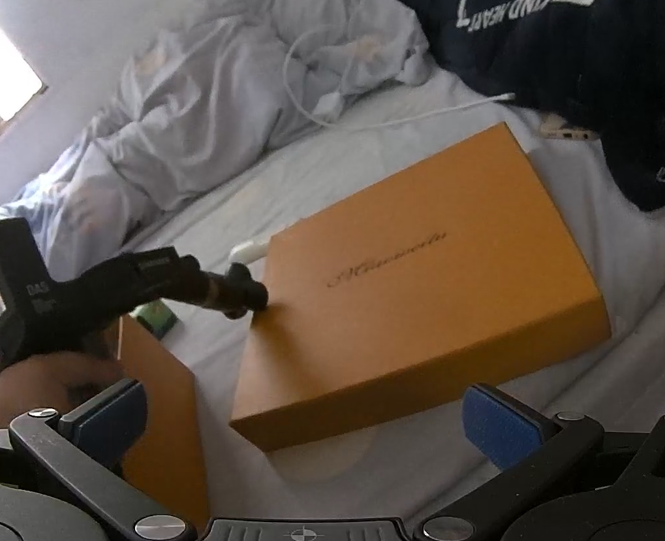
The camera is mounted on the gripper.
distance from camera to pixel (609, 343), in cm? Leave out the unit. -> 27.2
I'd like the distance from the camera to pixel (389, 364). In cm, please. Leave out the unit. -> 29.8
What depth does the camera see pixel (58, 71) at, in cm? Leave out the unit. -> 117.5
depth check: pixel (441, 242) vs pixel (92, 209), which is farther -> pixel (92, 209)
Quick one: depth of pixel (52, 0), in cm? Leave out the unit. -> 108.2
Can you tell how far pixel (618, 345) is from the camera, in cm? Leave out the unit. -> 27.5
